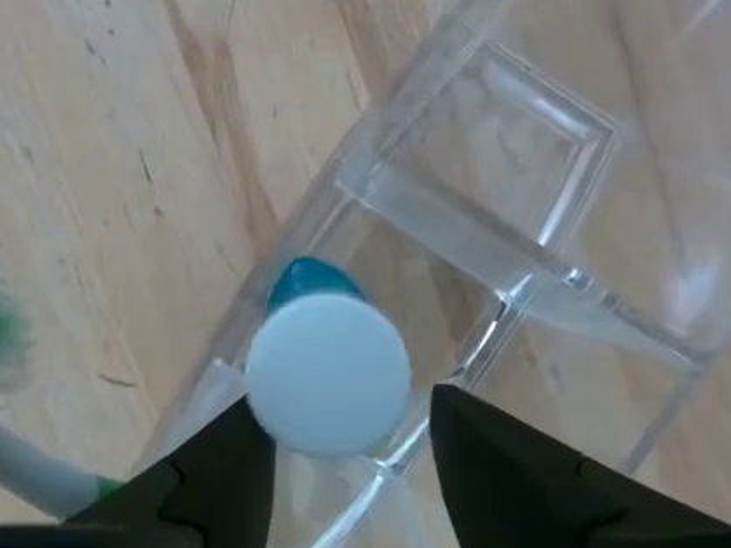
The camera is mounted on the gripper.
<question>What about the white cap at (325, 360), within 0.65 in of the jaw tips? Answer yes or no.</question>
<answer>no</answer>
